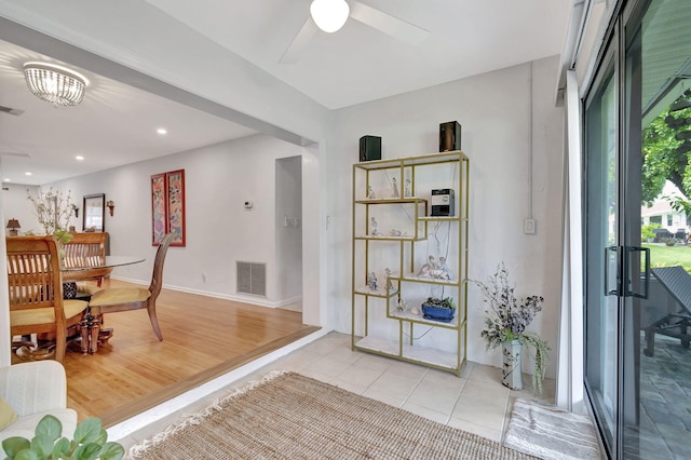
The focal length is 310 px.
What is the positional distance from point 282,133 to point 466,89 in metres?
1.65

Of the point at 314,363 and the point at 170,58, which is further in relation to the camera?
the point at 314,363

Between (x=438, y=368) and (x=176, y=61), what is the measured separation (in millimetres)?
2812

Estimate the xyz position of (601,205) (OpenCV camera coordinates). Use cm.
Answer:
(144, -14, 171)

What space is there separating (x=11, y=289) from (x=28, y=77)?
1615mm

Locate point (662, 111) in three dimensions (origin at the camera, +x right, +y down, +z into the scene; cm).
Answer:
(97, -36, 93)

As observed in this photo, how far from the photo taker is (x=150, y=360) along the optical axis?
2.58 metres

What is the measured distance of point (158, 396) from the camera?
6.43ft

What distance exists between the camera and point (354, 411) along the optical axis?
1881mm

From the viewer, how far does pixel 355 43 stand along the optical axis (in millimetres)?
2107

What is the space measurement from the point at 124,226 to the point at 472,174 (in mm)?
6587

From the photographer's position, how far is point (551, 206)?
228cm

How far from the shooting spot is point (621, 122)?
120cm

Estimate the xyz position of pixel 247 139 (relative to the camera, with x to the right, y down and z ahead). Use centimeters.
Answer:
(-140, -129, 438)

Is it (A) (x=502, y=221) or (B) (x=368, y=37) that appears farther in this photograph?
(A) (x=502, y=221)

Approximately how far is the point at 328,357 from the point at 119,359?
1.78 m

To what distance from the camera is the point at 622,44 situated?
3.99 ft

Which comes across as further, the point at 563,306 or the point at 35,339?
the point at 35,339

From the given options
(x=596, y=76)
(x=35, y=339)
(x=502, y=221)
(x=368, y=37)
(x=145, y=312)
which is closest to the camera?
(x=596, y=76)

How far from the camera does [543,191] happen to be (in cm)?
231

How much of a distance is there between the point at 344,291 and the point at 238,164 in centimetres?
258

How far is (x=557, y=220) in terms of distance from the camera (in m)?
2.27

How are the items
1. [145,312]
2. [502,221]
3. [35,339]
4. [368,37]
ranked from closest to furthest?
[368,37] → [502,221] → [35,339] → [145,312]
